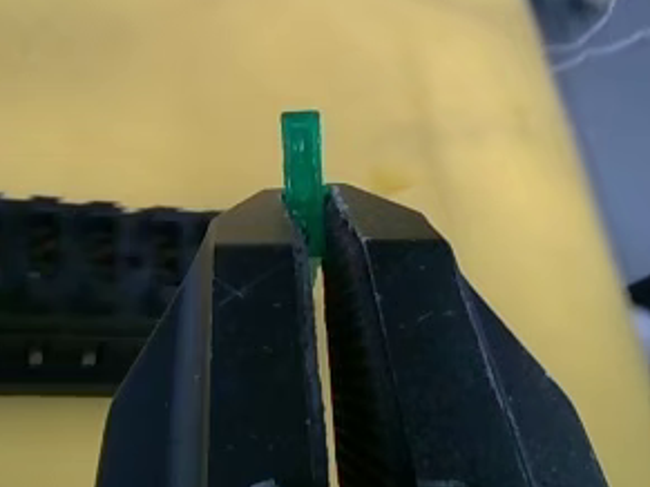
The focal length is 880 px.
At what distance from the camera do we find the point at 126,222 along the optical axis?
0.226 m

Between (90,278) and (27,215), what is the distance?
2.2 centimetres

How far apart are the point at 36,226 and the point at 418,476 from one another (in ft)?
0.579

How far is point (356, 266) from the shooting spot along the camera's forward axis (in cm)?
7.8

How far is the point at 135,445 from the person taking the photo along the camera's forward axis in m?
0.064

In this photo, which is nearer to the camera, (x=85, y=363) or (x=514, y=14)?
(x=85, y=363)

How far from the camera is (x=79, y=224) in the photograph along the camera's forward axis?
22.1cm

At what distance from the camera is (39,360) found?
0.707 feet

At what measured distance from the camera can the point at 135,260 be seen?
224 millimetres

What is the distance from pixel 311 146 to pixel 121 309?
13.0cm

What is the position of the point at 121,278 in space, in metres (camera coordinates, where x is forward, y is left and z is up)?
(0.220, 0.051, -0.008)

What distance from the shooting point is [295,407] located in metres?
0.064

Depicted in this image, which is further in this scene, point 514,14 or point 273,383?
point 514,14

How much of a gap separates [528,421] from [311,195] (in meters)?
0.036

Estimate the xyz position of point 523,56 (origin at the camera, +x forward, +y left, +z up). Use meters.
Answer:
(0.377, -0.083, 0.079)

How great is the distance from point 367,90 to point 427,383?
0.900ft

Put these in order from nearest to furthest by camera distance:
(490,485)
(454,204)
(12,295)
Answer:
(490,485) → (12,295) → (454,204)

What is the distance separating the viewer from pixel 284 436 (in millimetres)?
62

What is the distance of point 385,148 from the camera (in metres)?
0.318

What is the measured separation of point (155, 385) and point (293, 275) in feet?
0.047

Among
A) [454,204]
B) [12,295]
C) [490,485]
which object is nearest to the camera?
[490,485]

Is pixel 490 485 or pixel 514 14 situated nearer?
pixel 490 485

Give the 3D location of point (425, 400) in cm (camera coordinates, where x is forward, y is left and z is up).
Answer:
(6.6, -0.7, -1.1)
